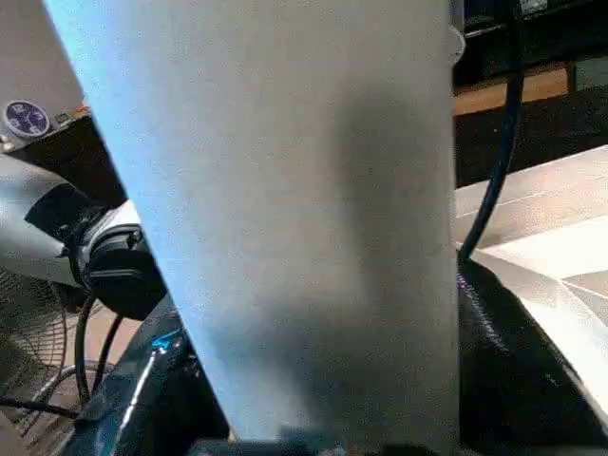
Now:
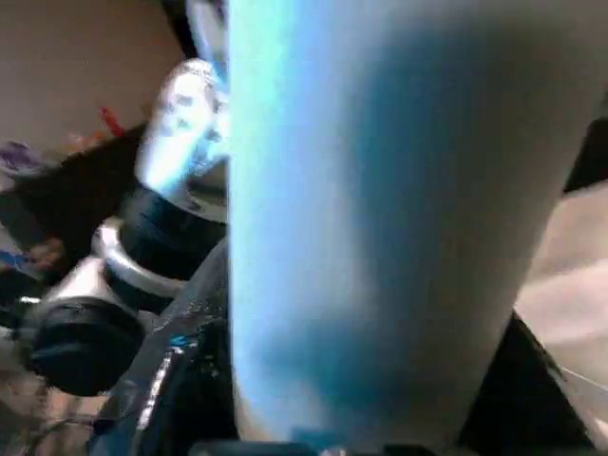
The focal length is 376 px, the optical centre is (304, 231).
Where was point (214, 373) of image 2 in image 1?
on the gripper
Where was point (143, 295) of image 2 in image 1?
hidden
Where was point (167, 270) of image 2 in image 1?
hidden
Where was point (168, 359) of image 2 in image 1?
on the gripper
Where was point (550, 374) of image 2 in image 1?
on the gripper
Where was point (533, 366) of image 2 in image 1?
on the gripper
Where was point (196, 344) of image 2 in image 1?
on the gripper
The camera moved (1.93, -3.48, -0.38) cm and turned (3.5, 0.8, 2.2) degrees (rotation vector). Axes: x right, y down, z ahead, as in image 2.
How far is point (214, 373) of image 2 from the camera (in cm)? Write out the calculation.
Same point in image 1: it moves with the camera, so can't triangulate
Estimated depth ≈ 6.8 cm
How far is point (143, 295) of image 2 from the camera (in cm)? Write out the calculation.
Same point in image 1: hidden, so can't triangulate
Estimated depth ≈ 21.4 cm
